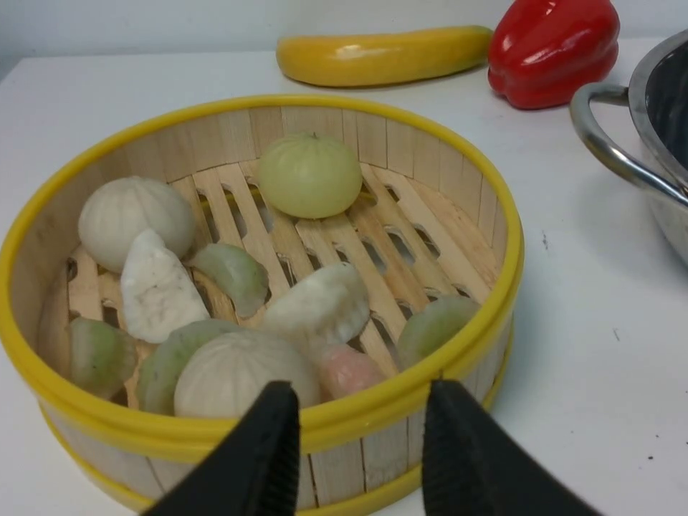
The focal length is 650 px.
### From the camera, how far is the spot at pixel (253, 429) (inches)?
3.7 inches

### Which is closer to the camera if you compare the spot at pixel (487, 231) and the spot at pixel (370, 490)?
The spot at pixel (370, 490)

### How far from the camera would you say the spot at pixel (562, 436) is (inches)?
9.9 inches

